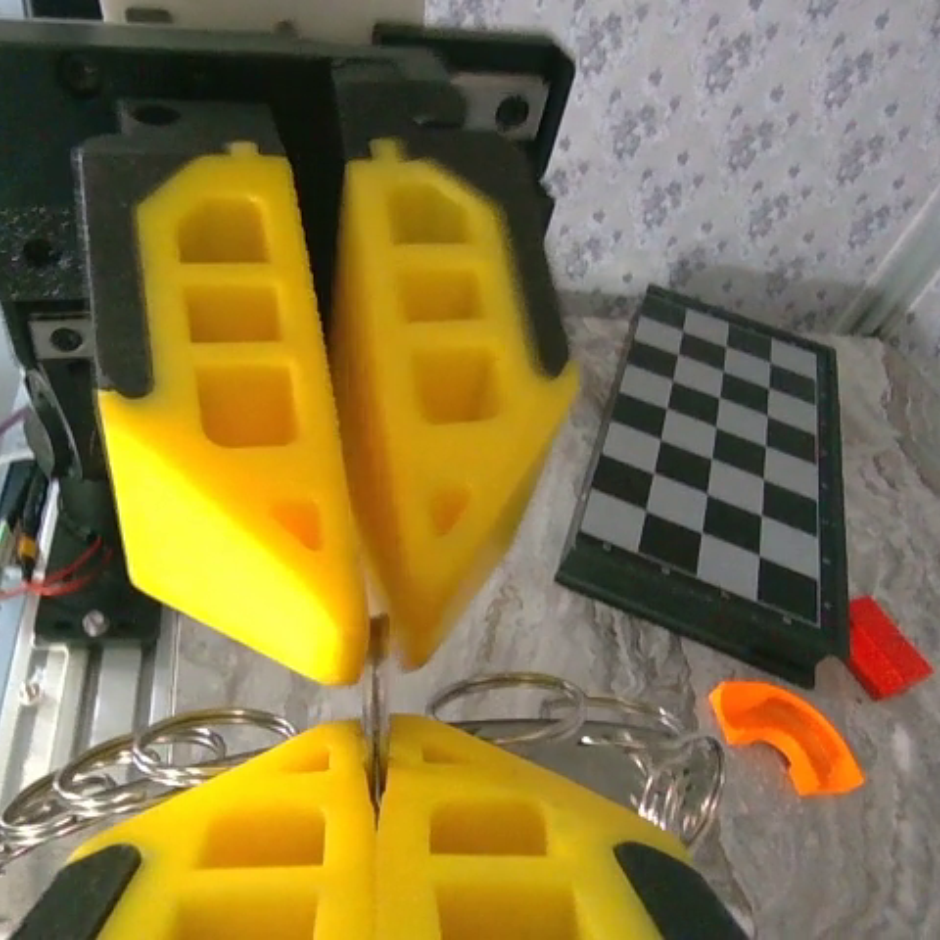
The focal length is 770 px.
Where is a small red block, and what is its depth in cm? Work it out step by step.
Position in the image: (888, 664)
Edges: (852, 670), (898, 631)
Size in the image = sqrt((898 - 852)^2 + (670 - 631)^2) = 60 px
Real size: about 3.9 cm
Distance from the camera = focal length * real size / size in the image = 770 * 3.9 / 60 = 50.0 cm
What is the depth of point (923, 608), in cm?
55.8
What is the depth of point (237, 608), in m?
0.089
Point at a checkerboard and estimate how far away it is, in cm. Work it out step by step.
Position in the image: (709, 510)
Edges: (600, 447), (840, 519)
Size in the image = sqrt((840 - 600)^2 + (519 - 447)^2) = 251 px
Real size: about 18.0 cm
Distance from the camera = focal length * real size / size in the image = 770 * 18.0 / 251 = 55.2 cm
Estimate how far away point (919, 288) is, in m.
0.803
